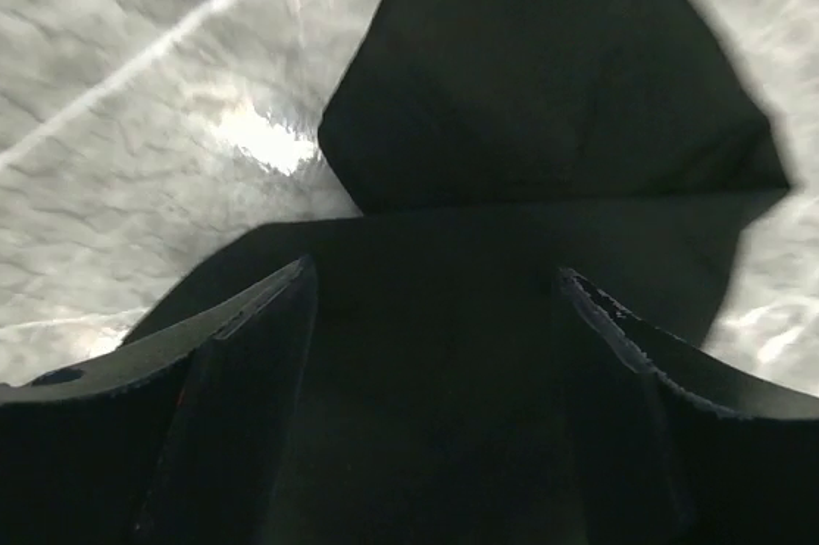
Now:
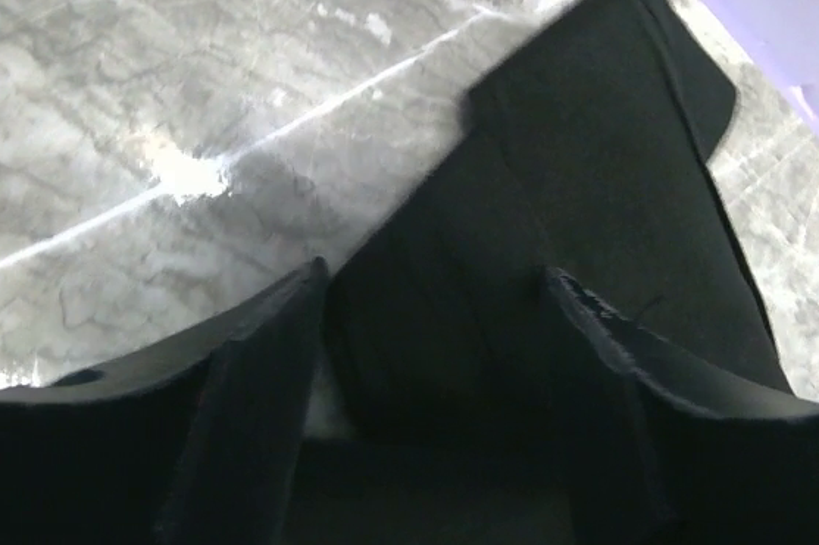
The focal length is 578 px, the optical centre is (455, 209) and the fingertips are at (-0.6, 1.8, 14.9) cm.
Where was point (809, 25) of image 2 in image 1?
out of view
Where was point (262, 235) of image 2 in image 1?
[268, 58]
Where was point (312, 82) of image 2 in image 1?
out of view
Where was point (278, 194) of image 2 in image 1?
[275, 20]
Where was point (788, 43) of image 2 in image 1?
out of view
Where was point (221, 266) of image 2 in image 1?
[239, 89]
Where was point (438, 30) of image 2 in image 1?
out of view
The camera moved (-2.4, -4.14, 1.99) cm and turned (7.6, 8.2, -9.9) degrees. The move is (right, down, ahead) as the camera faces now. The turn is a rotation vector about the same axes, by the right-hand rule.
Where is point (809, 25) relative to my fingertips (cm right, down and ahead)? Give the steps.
Match in image 1: out of view, so can't triangulate
Estimated depth ≈ 18.4 cm
Right of the camera ≈ 11.5 cm
Down from the camera ≈ -5.9 cm
From the fingertips = (right, down, depth) - fingertips = (11.5, -5.9, 18.4) - (-0.6, 1.8, 14.9) = (12.1, -7.7, 3.5) cm
Would closing now pinch that exact spot? no
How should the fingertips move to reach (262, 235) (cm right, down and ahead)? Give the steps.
Match in image 1: (268, 58)
Lens distortion: small
Without the rotation = (268, 58) rotated by (-7.6, -8.2, 9.9) degrees = (203, 94)
Disparity in y = 94 - 235 = -141 px
Pixels from centre = 94 - 209 = -115 px
Depth = (focal length × move down - pixels from centre × move ahead) / disparity = (578 × (-4.14) - (-115) × 1.99) / (-141) = (-2392.92 - (-228.85)) / (-141) = -2164.07 / (-141) = 15.3 cm
Right of the camera = (x - centre x) × depth / focal length = (262 - 455) × 15.3 / 578 = -5.1 cm
Down from the camera = (y - centre y) × depth / focal length = (235 - 209) × 15.3 / 578 = 0.7 cm
From the fingertips = (right, down, depth) - fingertips = (-5.1, 0.7, 15.3) - (-0.6, 1.8, 14.9) = (-4.5, -1.1, 0.4) cm
Would closing now pinch that exact spot? maybe
